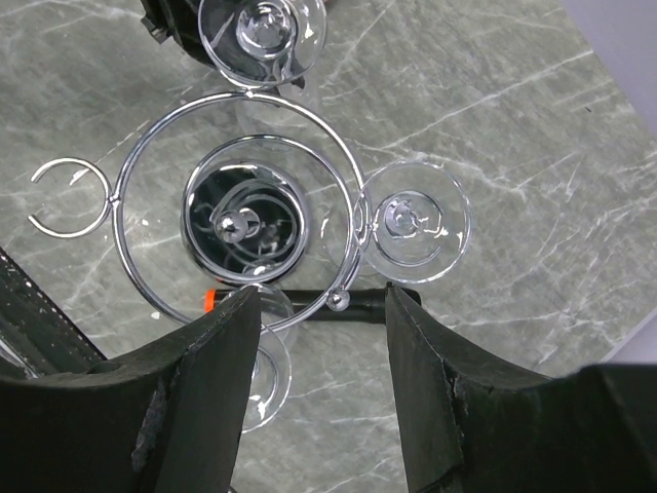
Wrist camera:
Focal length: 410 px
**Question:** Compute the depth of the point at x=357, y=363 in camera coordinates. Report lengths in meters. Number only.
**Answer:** 0.494

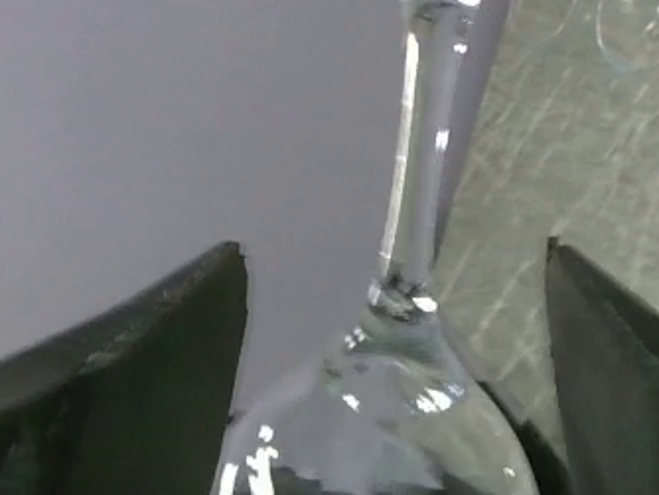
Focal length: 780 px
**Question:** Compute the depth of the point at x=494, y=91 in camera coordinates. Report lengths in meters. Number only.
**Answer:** 0.795

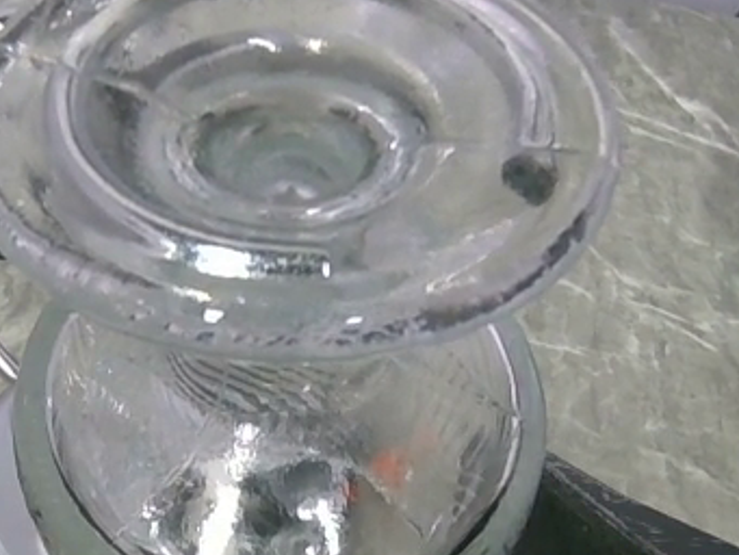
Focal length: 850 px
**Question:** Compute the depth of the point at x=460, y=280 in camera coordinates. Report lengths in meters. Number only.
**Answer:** 0.071

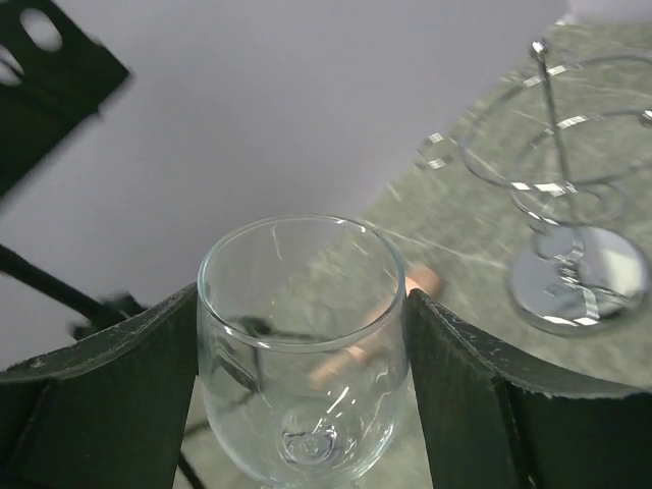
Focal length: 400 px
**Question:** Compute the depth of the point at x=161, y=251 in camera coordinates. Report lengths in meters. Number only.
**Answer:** 0.640

